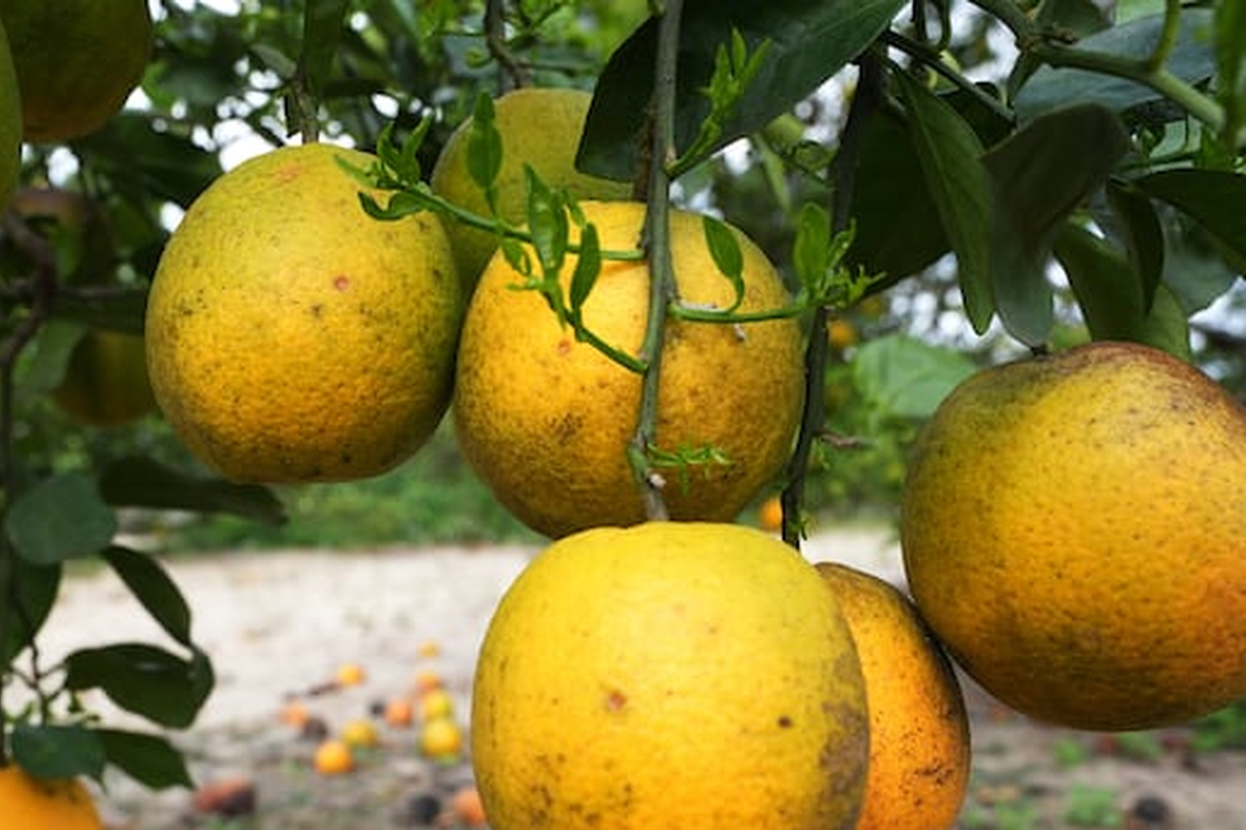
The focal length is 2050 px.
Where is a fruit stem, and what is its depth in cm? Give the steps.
Position in the image: (819, 319)
Endpoints: (790, 541), (872, 49)
Size in the image = sqrt((872 - 790)^2 + (541 - 49)^2) = 499 px
Real size: about 11.3 cm
Depth = focal length * real size / size in the image = 2050 * 11.3 / 499 = 46.4 cm
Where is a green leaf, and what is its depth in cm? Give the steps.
Position in the image: (955, 191)
Endpoints: (904, 71), (988, 326)
Size in the image = sqrt((988 - 904)^2 + (326 - 71)^2) = 268 px
Real size: about 5.6 cm
Depth = focal length * real size / size in the image = 2050 * 5.6 / 268 = 42.8 cm
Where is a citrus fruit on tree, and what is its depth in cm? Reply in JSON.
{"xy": [670, 737], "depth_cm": 36.7}
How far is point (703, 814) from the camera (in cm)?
36.8
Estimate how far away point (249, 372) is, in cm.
43.9
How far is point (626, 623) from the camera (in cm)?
37.3
